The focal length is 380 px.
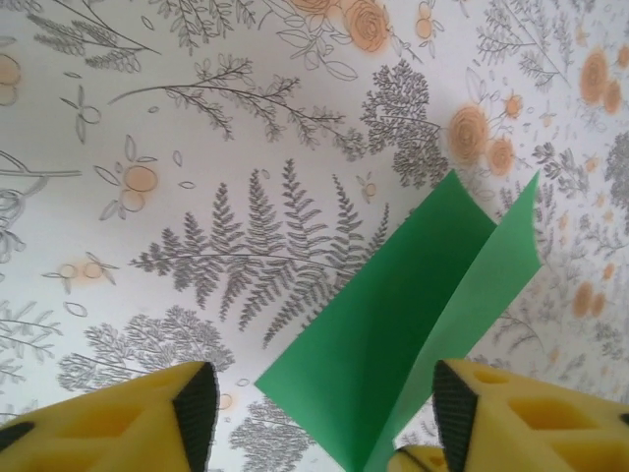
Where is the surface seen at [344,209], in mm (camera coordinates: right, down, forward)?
(15, -15, 222)

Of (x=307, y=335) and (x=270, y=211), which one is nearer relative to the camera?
(x=270, y=211)

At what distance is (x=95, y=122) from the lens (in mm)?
152

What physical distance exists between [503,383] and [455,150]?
0.702ft

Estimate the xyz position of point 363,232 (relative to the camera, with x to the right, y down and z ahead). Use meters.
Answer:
(0.027, -0.002, 0.232)

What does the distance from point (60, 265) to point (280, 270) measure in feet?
0.33

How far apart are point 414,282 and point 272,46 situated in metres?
0.17

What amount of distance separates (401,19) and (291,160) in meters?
0.11

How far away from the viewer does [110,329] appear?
6.62 inches

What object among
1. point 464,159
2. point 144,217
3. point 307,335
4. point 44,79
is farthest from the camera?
point 464,159

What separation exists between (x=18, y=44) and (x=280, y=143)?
4.25 inches

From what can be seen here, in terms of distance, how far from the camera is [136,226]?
16.6 cm

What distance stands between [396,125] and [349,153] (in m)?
0.04

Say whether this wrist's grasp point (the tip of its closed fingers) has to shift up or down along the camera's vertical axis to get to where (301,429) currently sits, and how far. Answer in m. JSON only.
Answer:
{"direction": "down", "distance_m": 0.084}

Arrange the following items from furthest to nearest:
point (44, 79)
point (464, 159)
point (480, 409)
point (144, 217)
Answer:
point (464, 159) → point (144, 217) → point (44, 79) → point (480, 409)

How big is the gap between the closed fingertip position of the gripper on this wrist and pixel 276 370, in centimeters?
13.2

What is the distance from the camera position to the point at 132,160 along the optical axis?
0.529ft

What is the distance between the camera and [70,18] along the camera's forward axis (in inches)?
5.59

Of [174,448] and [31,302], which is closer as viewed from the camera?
[174,448]

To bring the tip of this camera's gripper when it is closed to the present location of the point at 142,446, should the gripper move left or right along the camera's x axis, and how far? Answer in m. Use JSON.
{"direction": "left", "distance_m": 0.029}

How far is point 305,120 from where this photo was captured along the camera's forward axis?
0.653 ft

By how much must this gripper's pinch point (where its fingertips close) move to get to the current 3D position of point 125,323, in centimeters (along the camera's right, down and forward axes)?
(-8.8, 0.4, 7.7)

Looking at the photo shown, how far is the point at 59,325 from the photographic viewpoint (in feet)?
0.52

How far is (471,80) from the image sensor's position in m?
0.26

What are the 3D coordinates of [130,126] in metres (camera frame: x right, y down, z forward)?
(-0.078, -0.046, 0.159)

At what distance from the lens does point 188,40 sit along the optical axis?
164 millimetres
